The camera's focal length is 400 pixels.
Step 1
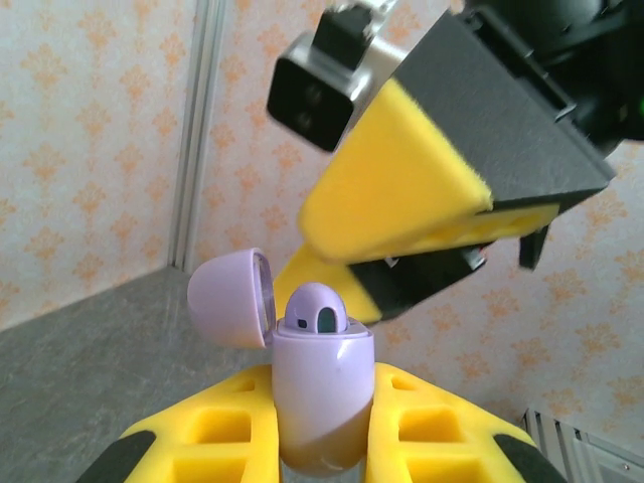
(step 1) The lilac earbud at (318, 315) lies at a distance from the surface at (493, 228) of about 5.3cm.
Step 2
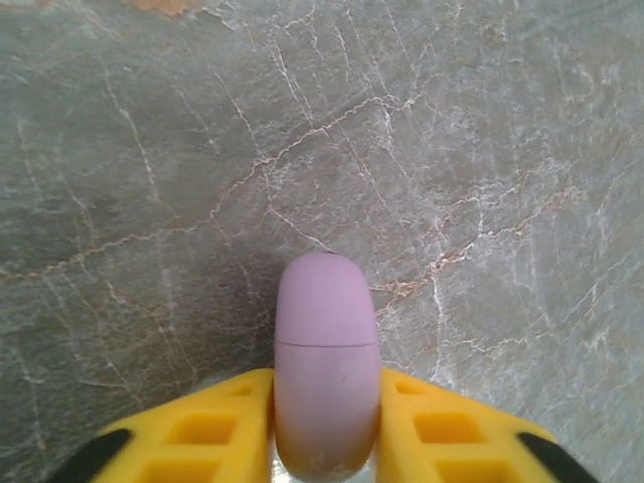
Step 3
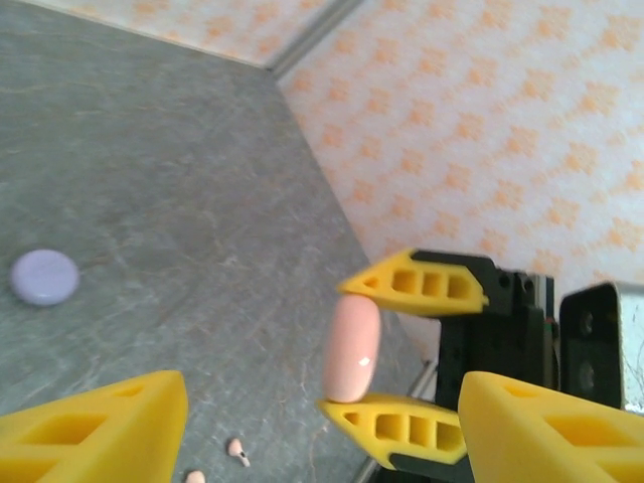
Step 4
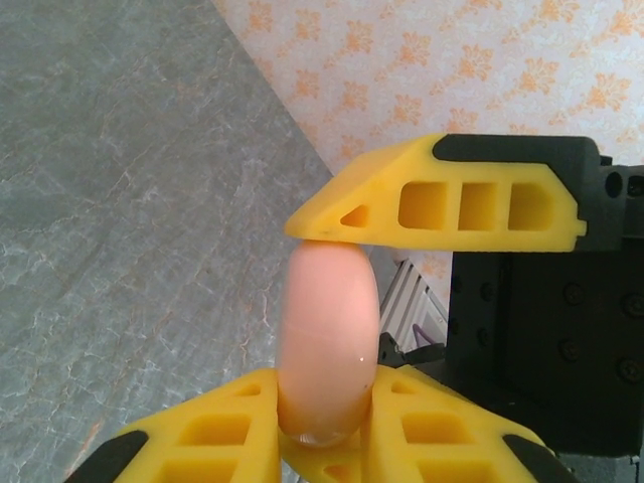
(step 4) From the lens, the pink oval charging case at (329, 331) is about 7.5cm away.
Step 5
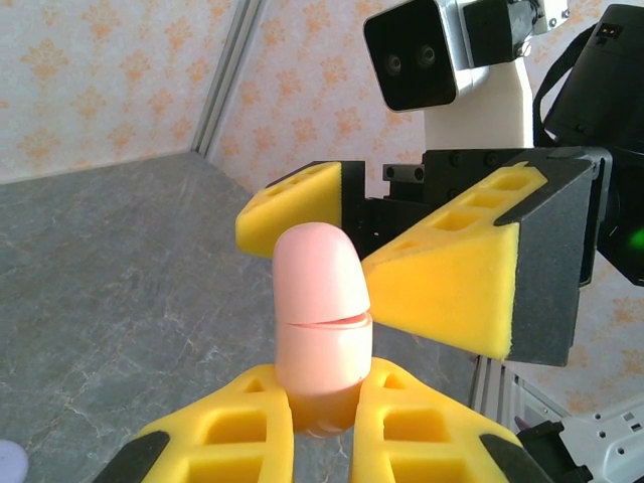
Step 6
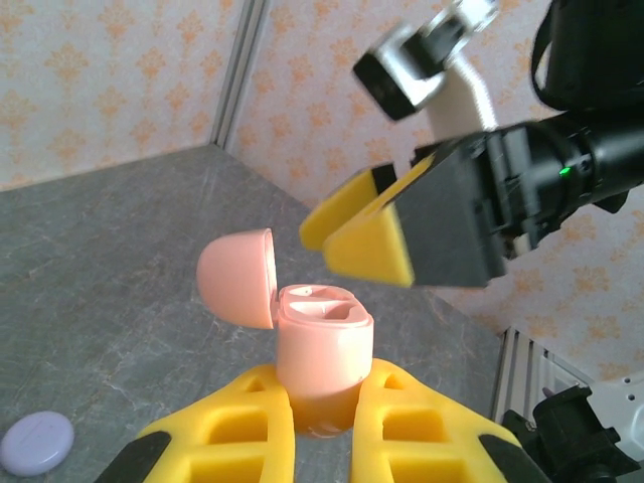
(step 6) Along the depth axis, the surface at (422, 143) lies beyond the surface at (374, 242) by 54.8cm.
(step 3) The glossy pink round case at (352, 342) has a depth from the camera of 16.1cm.
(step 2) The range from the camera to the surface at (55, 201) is 8.2cm.
